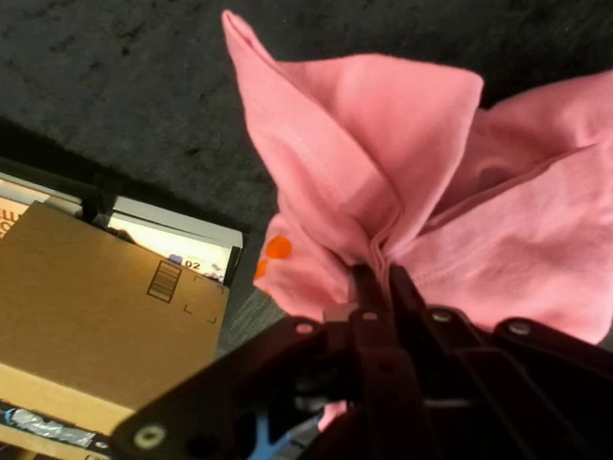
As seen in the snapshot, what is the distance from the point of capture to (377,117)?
175mm

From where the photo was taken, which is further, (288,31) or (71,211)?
(71,211)

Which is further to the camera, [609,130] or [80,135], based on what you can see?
[80,135]

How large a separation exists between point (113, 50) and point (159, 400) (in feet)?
0.64

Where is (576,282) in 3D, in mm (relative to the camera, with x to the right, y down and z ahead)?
(118, 23, 209)

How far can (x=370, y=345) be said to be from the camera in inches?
4.41

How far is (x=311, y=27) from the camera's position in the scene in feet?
0.72

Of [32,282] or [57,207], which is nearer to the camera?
[32,282]

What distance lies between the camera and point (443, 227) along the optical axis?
18.8 cm

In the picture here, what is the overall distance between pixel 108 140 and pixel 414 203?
183 millimetres

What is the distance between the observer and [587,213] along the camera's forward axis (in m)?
0.21

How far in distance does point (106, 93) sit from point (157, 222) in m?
0.49

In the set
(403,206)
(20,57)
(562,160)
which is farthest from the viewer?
(20,57)

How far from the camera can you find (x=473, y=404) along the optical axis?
0.10m

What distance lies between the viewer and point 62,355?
589mm

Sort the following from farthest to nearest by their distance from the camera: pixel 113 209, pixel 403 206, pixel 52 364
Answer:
1. pixel 113 209
2. pixel 52 364
3. pixel 403 206

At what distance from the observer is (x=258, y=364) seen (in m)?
0.10

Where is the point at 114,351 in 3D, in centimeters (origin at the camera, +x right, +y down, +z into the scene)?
(-25.9, 16.4, 62.5)

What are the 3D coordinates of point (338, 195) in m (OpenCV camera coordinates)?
(0.012, -0.013, 0.173)

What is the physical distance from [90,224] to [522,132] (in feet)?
2.21

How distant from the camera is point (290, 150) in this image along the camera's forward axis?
0.559ft

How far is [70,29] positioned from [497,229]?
0.719 ft

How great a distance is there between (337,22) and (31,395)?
609 millimetres
